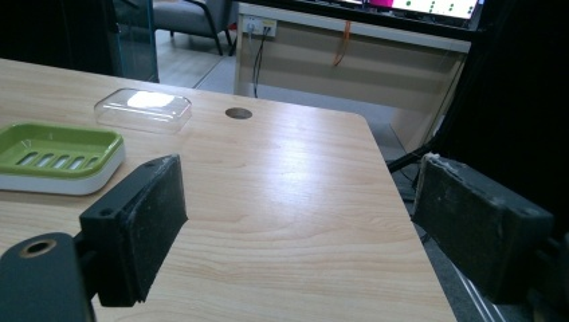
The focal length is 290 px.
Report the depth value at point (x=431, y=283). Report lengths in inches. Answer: 10.8 in
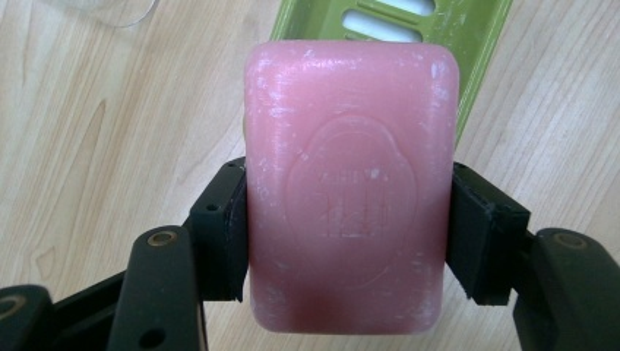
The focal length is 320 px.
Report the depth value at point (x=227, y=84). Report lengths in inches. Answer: 6.8 in
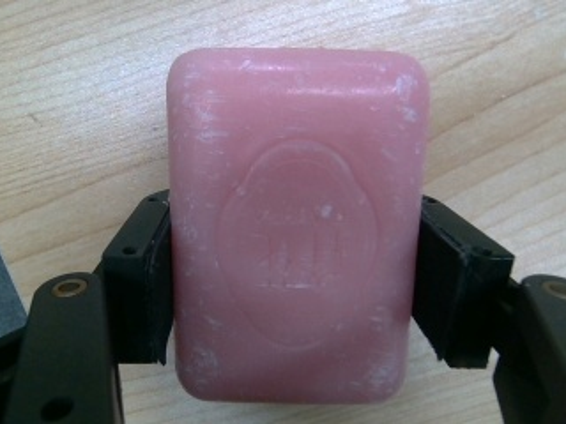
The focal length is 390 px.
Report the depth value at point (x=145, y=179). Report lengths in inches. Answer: 4.0 in
